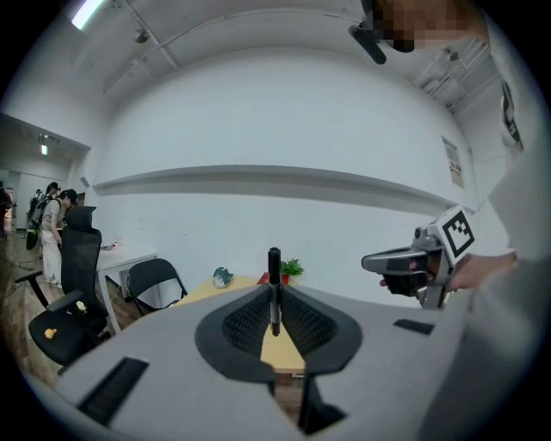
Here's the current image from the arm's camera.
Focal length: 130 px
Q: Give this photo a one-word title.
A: Workspace
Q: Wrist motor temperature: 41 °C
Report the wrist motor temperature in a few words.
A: 41 °C
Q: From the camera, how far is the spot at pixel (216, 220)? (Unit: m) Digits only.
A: 0.926
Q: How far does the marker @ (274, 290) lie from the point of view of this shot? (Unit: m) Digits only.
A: 0.103
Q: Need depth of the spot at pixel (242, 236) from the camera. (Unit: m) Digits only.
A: 0.912
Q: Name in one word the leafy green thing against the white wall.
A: Plant
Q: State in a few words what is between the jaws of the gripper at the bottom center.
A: a dark, pen-like stick
